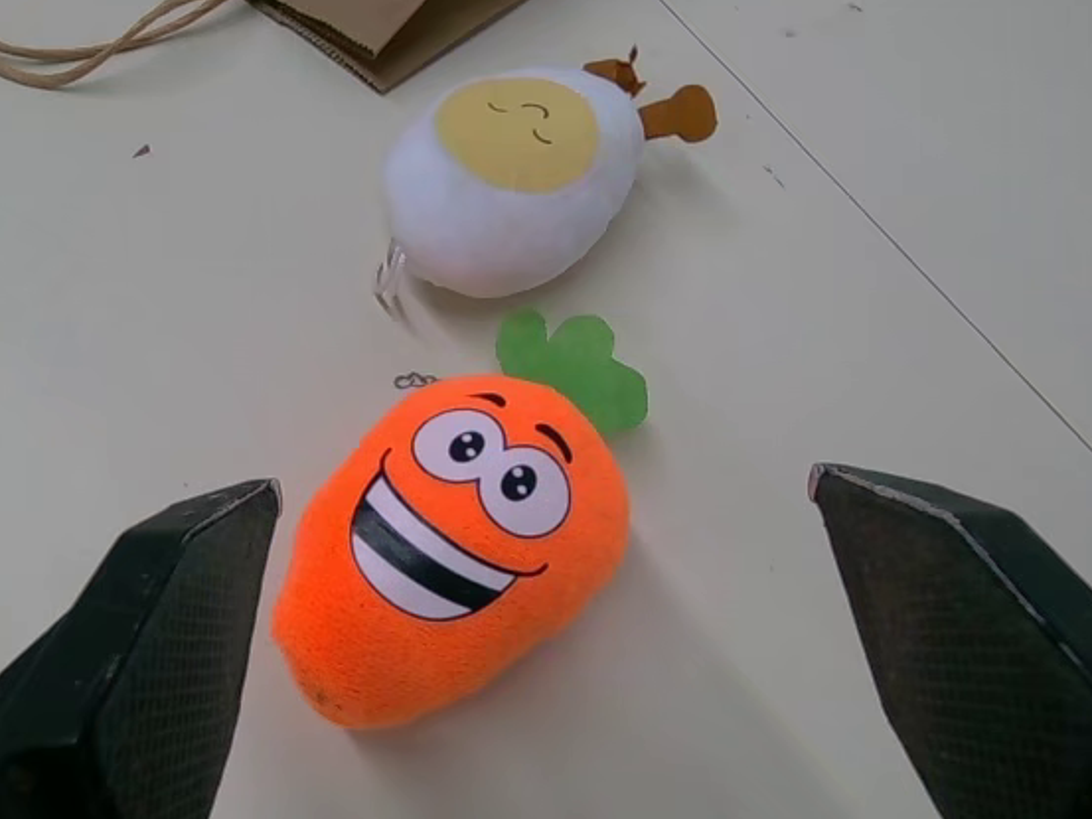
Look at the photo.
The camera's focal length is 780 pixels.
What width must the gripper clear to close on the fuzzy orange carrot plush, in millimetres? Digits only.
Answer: 59
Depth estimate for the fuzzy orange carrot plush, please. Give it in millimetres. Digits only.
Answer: 152
